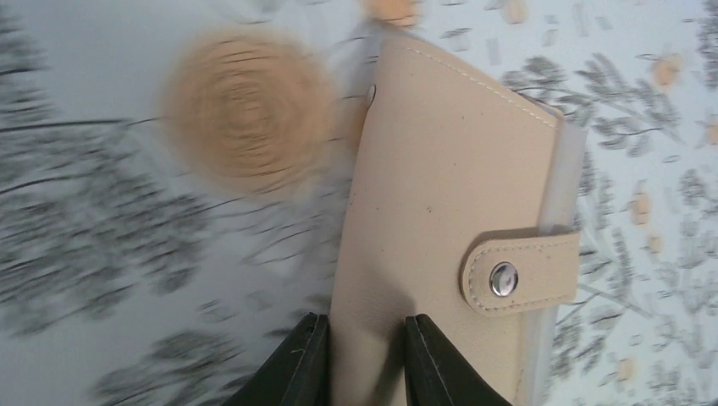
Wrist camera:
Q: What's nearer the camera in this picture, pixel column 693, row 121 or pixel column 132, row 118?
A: pixel column 132, row 118
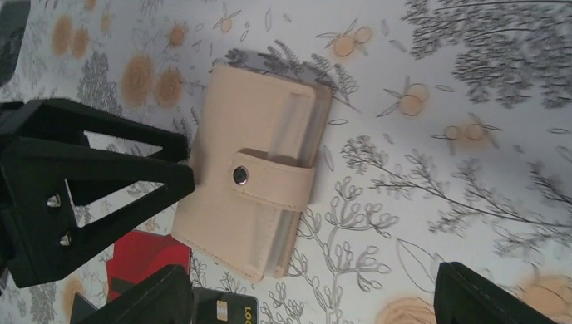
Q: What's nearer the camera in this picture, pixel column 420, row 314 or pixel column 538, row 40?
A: pixel column 538, row 40
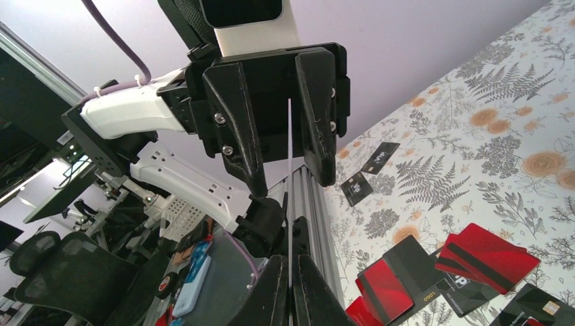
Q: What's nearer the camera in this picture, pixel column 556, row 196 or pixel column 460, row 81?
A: pixel column 556, row 196
